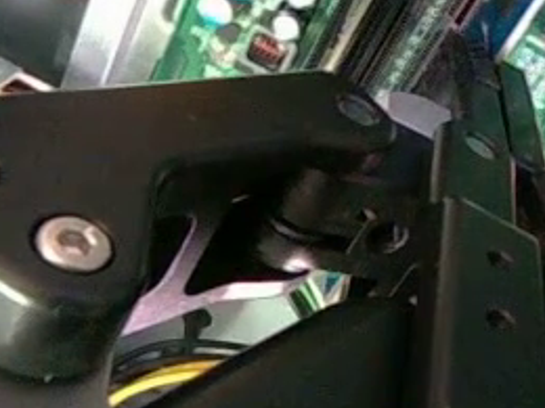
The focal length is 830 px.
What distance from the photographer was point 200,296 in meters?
0.12

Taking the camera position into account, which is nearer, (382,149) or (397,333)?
(397,333)

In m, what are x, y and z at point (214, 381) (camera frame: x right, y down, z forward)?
(-0.005, 0.016, 0.076)

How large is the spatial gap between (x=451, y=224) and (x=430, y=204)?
1.1 cm

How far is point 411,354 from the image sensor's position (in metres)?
0.08

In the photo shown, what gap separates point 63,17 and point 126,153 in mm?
143

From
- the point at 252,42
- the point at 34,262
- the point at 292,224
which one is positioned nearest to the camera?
the point at 34,262

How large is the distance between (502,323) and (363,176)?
0.123 ft

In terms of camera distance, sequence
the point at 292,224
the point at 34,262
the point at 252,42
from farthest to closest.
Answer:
the point at 252,42, the point at 292,224, the point at 34,262

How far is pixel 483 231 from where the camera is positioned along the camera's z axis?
9.9 cm

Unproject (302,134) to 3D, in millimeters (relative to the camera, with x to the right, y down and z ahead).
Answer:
(4, -9, 109)

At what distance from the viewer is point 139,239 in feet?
0.27

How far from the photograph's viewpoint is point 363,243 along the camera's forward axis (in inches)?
4.48

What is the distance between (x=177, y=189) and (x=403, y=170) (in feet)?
0.13

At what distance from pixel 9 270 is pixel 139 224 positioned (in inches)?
0.54

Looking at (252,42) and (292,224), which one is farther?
(252,42)

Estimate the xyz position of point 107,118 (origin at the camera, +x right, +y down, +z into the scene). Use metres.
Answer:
(-0.018, -0.010, 0.097)

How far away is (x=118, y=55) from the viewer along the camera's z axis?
0.22 m

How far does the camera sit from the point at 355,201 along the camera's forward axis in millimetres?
114

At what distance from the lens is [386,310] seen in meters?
0.09

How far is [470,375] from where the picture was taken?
0.08 meters

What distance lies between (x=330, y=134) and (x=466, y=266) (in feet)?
0.10

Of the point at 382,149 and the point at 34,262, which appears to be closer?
the point at 34,262
